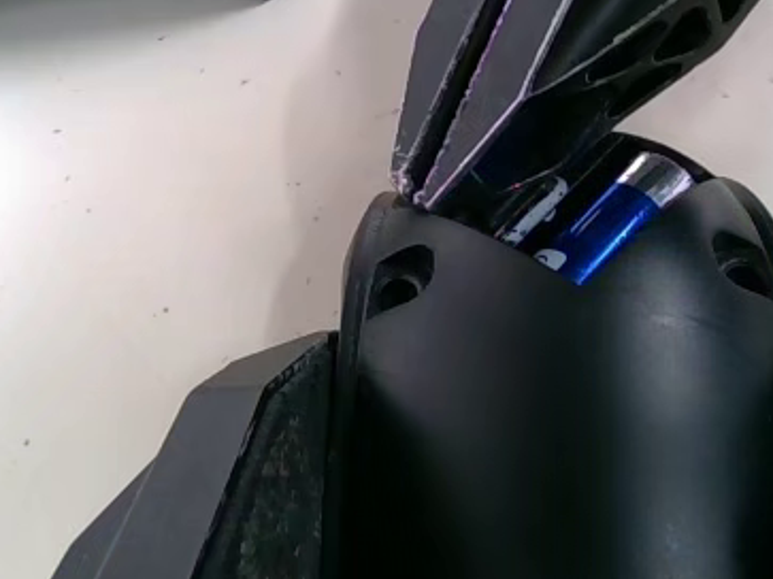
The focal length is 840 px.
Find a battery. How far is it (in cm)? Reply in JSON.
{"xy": [652, 182], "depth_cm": 9.6}
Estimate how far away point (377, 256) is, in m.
0.097
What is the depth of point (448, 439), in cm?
8.5
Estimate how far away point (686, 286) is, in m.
0.093
